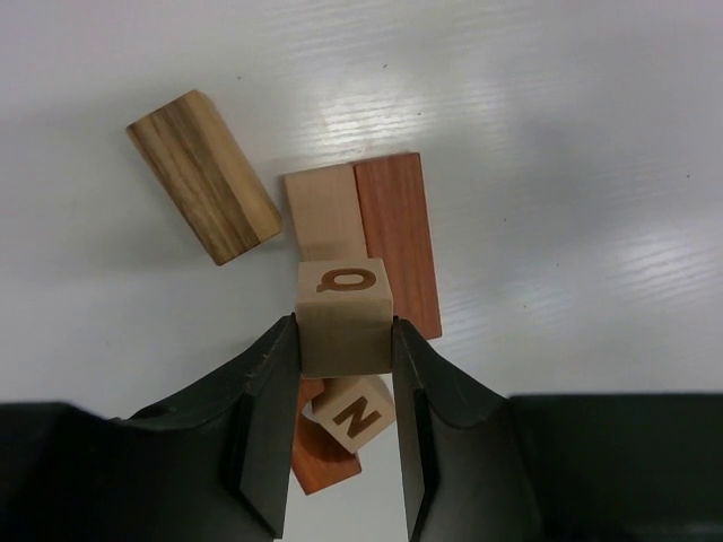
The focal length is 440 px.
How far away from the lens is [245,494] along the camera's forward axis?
0.257 ft

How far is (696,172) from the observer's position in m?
0.233

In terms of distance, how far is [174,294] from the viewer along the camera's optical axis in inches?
7.95

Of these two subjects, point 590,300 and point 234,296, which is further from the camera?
point 590,300

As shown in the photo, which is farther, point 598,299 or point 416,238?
point 598,299

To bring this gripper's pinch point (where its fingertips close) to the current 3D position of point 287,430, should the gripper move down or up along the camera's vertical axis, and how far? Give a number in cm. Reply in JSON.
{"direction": "down", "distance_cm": 2.4}

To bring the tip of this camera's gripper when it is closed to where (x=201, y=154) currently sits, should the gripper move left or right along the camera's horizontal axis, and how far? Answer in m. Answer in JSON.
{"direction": "left", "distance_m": 0.053}

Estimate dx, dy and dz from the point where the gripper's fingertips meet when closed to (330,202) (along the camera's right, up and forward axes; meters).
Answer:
(-0.008, 0.048, 0.040)

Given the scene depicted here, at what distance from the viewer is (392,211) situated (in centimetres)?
19.5

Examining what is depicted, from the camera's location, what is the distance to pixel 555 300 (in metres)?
0.240

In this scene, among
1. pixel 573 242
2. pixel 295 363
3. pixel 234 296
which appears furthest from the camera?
pixel 573 242

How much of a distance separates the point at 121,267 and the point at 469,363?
0.178 metres

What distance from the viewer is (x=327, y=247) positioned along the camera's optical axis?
194 mm

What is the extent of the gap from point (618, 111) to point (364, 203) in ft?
0.448

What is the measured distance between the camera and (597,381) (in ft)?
0.853

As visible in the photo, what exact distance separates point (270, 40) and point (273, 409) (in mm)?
150

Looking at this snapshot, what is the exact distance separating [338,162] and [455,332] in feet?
0.351

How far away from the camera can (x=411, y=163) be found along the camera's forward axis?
0.191m

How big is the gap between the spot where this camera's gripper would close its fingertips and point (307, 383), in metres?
0.058

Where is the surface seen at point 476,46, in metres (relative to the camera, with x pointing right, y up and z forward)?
(0.049, 0.100, 0.196)

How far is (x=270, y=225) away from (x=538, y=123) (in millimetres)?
136

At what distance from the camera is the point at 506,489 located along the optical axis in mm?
39

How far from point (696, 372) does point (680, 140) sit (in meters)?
0.145

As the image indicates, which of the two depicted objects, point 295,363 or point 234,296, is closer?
point 295,363

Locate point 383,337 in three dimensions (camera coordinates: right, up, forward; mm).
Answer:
(6, -21, 140)

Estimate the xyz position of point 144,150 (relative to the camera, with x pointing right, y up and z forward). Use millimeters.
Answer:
(-79, 43, 157)

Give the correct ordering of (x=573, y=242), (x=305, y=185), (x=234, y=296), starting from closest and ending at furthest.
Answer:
(x=305, y=185), (x=234, y=296), (x=573, y=242)
